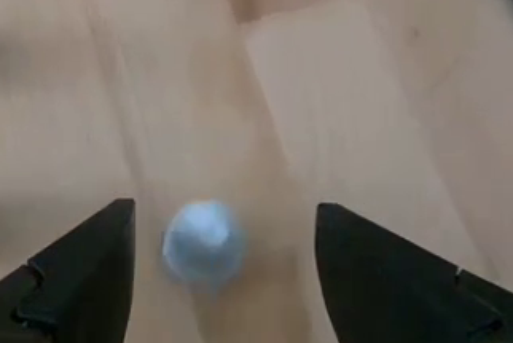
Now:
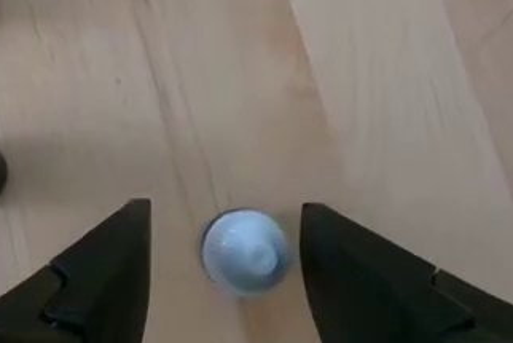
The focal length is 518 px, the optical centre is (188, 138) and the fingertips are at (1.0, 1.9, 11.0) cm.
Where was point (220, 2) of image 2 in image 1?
[184, 62]
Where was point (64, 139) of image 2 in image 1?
[34, 198]
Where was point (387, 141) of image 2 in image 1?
[345, 183]
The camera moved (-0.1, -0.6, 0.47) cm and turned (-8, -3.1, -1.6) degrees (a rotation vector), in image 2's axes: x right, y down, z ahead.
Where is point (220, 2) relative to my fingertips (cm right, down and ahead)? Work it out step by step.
Same point in image 1: (184, 62)
Lens distortion: small
Without the rotation = (184, 62) rotated by (8, 3.1, 1.6) degrees = (216, -14)
Parallax in y = -14 - 2 = -16 px
Pixels from centre = -14 - 138 = -152 px
Depth = (focal length * move down - pixels from centre * move ahead) / parallax = (518 * (-0.6) - (-152) * 0.47) / (-16) = (-310.8 - (-71.44)) / (-16) = -239.36 / (-16) = 15.0 cm
Right of the camera = (x - centre x) * depth / focal length = (220 - 188) * 15.0 / 518 = 0.9 cm
Down from the camera = (y - centre y) * depth / focal length = (2 - 138) * 15.0 / 518 = -3.9 cm
Offset = (right, down, depth) - fingertips = (0.9, -3.9, 15.0) - (1.0, 1.9, 11.0) = (-0.1, -5.8, 4.0) cm
Between the fingers? no
